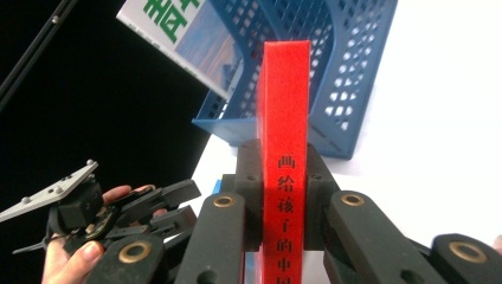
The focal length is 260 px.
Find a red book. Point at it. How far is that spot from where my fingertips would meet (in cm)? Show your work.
Where the fingertips would meet: pixel (271, 157), depth ≈ 11.2 cm
Red book: pixel (283, 81), depth ≈ 7.7 cm
Forward = object depth − fingertip depth = 7.7 − 11.2 = -3.5 cm
Right of the fingertips ≈ 0.1 cm
Down from the fingertips ≈ -2.5 cm
Straight-line distance = √(forward² + right² + down²) = √((-3.5)² + 0.1² + (-2.5)²) = 4.3 cm
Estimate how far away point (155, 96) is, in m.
1.24
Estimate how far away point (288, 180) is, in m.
0.08
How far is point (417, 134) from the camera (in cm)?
26.4
